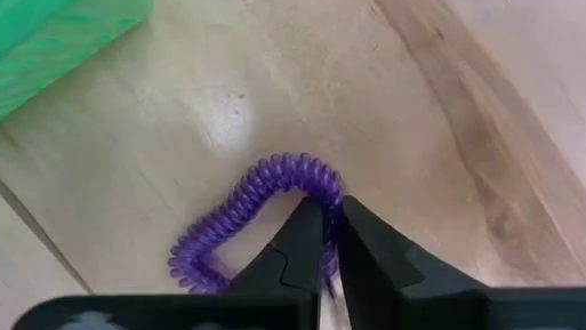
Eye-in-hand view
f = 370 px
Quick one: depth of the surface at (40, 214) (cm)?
11.1 centimeters
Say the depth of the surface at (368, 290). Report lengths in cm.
7.6 centimeters
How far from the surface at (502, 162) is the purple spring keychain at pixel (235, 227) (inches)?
3.1 inches
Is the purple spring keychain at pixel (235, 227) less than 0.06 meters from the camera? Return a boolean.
false
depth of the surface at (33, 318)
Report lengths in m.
0.035 meters
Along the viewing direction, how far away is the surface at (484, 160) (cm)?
10.4 centimeters
